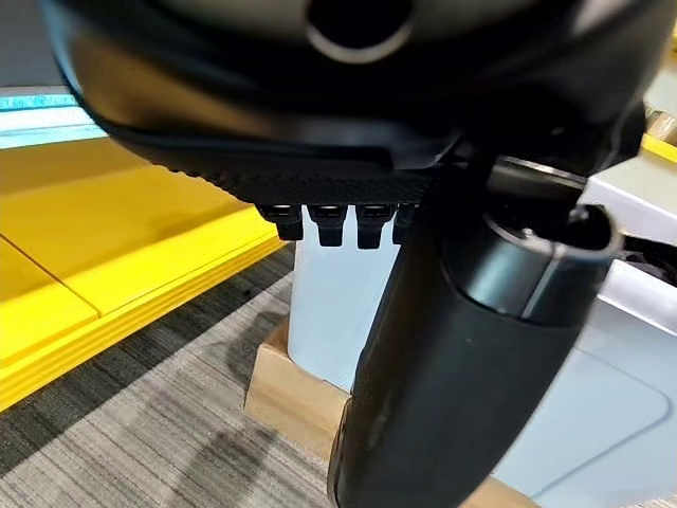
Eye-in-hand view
Compute the depth of the surface at (157, 358) in camera coordinates.

0.589 m

Could you estimate how far the surface at (234, 110) is from the camera?

0.051 m

Can you tell me whether the surface at (388, 326) or the surface at (120, 459) is closer to the camera?

the surface at (388, 326)

what depth is the surface at (483, 385) at

0.063 m

Could you work out the distance between the surface at (157, 358) and the surface at (419, 277)?

0.659 m

